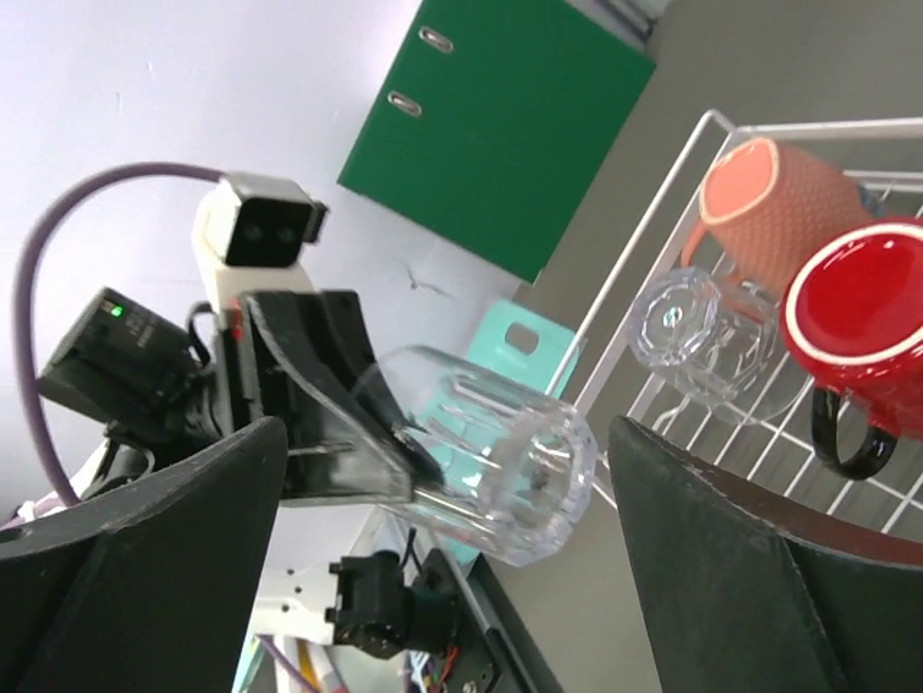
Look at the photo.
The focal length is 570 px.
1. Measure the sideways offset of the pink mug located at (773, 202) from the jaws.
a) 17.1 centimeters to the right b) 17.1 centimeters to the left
a)
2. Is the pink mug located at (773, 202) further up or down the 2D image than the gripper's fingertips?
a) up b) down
a)
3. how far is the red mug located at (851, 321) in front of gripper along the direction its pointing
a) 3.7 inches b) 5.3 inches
a)
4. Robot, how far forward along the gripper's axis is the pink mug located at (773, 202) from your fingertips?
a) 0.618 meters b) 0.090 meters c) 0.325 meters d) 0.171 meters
d)
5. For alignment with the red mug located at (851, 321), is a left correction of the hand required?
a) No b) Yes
a)
